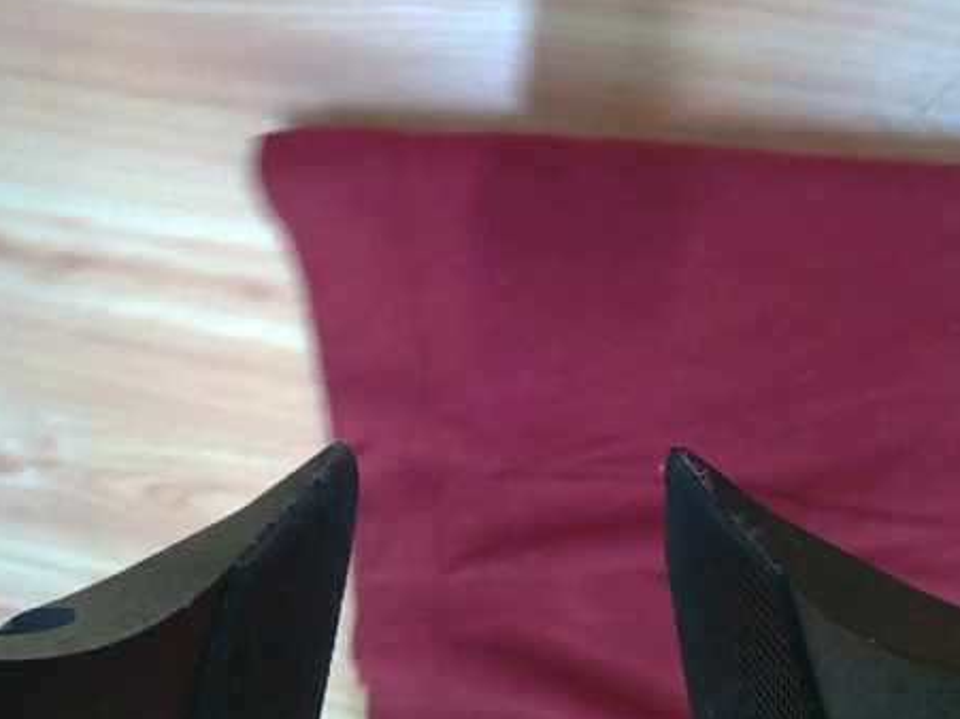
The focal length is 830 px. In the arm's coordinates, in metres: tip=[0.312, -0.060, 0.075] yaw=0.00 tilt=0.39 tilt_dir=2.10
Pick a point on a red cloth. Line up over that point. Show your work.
Red cloth: pixel (922, 354)
Going straight down, the gripper lands at: (564, 312)
Gap right in the picture ~ 0.084 m
Gap up in the picture ~ -0.002 m
Picture right, in the arm's axes = (cos(yaw), sin(yaw)) = (cos(0.00), sin(0.00)) = (1.000, 0.000)
Picture up, in the arm's axes = (-sin(yaw), cos(yaw)) = (0.000, 1.000)
Move = gap right * picture right + gap up * picture up = 0.084 * (1.000, 0.000) + (-0.002) * (0.000, 1.000) = (0.084, -0.002) m
Target = tip + move = (0.312, -0.060) + (0.084, -0.002) = (0.396, -0.062) m
Distance to move = sqrt(0.084**2 + (-0.002)**2) = 0.084 m
Lined up already (within 0.02 m)? 0.084 >= 0.02, so no
